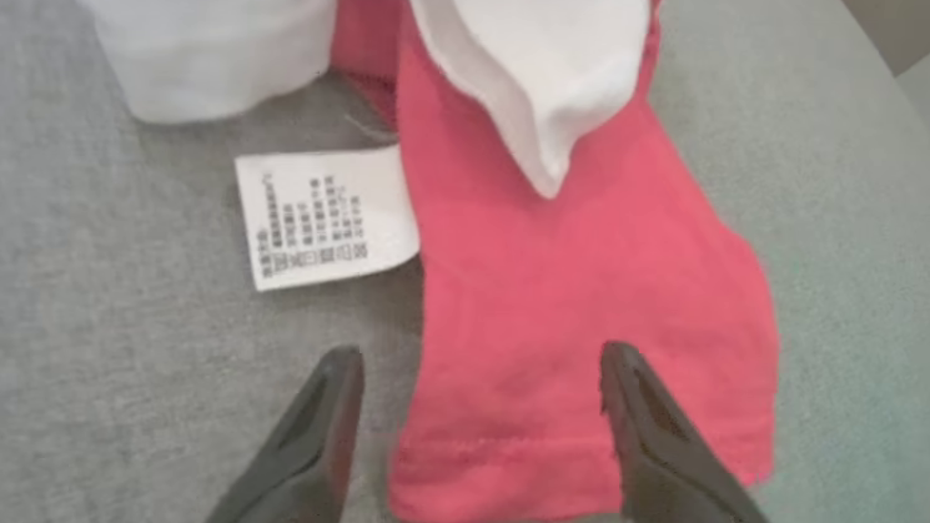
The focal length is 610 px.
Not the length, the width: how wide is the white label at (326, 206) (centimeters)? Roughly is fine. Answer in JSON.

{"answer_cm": 3}

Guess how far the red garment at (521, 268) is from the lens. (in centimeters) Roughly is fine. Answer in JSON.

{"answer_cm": 14}

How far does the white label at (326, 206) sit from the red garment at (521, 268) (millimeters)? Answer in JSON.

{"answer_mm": 45}

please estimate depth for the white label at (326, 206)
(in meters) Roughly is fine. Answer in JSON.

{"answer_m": 0.13}

